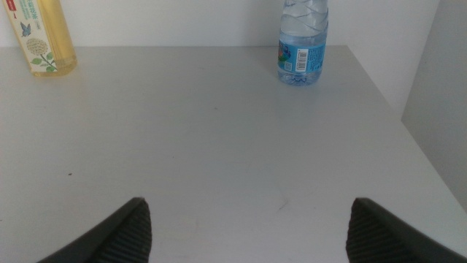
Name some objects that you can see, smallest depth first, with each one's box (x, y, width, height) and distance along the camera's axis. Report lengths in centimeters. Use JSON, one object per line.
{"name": "clear plastic water bottle", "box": [278, 0, 50, 86], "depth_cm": 43.2}
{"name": "yellow liquid bottle", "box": [3, 0, 74, 77], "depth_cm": 46.5}

